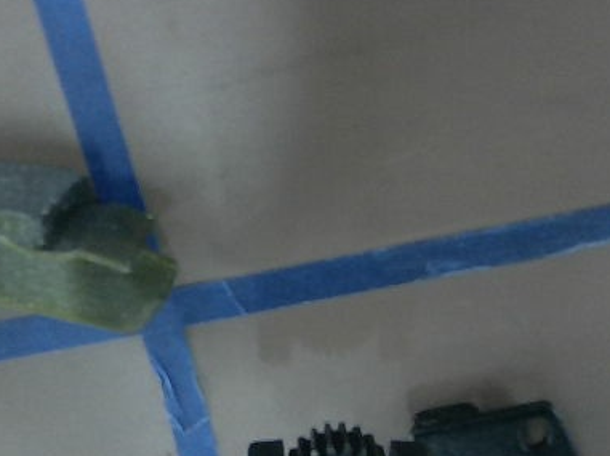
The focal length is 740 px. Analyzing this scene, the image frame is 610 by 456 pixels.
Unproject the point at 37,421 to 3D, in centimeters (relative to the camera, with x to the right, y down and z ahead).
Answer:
(-6.7, 4.9, 18.4)

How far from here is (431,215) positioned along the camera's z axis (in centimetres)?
17.1

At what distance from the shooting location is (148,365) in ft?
0.592

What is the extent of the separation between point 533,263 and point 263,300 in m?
0.064

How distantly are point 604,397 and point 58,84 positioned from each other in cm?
15.1

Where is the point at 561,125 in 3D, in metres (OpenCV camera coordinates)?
(0.057, -0.023, 0.166)

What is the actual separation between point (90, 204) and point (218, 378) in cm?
5.4

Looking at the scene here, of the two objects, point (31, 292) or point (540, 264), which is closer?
point (31, 292)

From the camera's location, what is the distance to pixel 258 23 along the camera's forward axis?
0.157 meters

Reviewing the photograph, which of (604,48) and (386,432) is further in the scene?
(386,432)

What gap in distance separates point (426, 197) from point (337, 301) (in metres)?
0.032

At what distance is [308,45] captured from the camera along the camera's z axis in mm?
158

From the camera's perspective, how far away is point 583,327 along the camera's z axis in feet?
0.596

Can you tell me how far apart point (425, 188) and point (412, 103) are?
0.020 metres

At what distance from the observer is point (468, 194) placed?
0.558ft

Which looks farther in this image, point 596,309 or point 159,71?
point 596,309

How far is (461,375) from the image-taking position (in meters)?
0.185

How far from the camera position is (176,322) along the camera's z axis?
0.177 m

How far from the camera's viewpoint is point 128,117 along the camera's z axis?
0.162 metres

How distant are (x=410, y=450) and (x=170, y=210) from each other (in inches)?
2.89

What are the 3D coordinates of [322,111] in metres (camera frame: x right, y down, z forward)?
(0.004, -0.026, 0.163)
